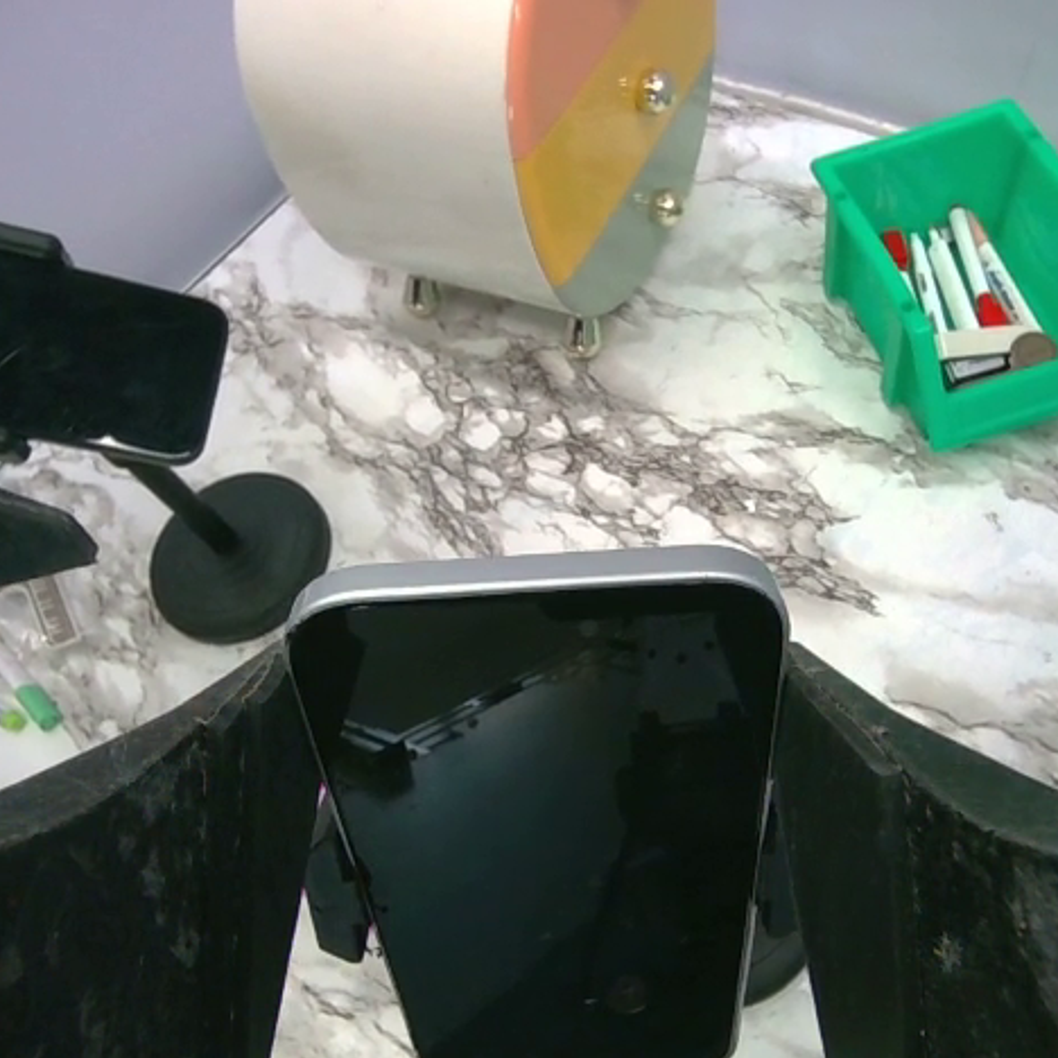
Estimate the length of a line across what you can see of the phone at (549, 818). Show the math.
True size ≈ 6.8 cm
Edges: (337, 831), (768, 806)
Size in the image = sqrt((768 - 337)^2 + (831 - 806)^2) = 432 px
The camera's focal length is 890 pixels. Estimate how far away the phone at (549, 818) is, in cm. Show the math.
Depth = focal length * true size / size in the image = 890 * 6.8 / 432 = 14.0 cm
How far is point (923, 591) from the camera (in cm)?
45.5
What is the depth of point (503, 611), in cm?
11.7
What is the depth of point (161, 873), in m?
0.09
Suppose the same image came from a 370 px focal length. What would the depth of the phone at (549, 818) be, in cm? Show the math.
Depth = focal length * true size / size in the image = 370 * 6.8 / 432 = 5.8 cm
